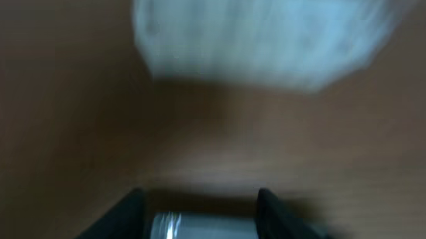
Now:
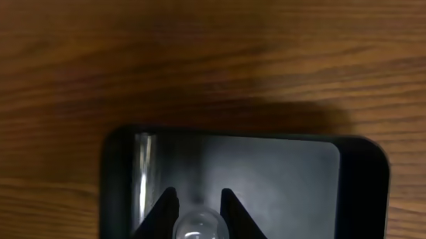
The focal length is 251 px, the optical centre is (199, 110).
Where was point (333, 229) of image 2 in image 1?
out of view
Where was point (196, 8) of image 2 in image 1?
[205, 94]
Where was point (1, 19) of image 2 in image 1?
[32, 97]
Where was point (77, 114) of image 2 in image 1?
[96, 185]
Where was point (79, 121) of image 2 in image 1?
[97, 190]
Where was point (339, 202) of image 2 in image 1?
out of view
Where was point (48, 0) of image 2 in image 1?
[76, 82]
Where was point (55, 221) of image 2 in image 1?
out of view
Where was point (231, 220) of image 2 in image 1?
on the gripper
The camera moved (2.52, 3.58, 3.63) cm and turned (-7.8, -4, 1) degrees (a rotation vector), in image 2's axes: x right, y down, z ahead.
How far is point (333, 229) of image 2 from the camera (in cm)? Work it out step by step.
Same point in image 1: out of view, so can't triangulate
Estimated depth ≈ 20.2 cm
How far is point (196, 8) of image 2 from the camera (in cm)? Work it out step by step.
Same point in image 1: (205, 94)
Lens distortion: small
With the camera's turn undone = (205, 94) rotated by (7.8, 4, -1) degrees = (222, 59)
Parallax in y = 59 − 8 = 51 px
Pixels from centre = 59 − 110 = -51 px
Depth = (focal length × move down − pixels from centre × move ahead) / parallax = (251 × 3.58 − (-51) × 3.63) / 51 = (898.58 − (-185.13)) / 51 = 1083.71 / 51 = 21.2 cm
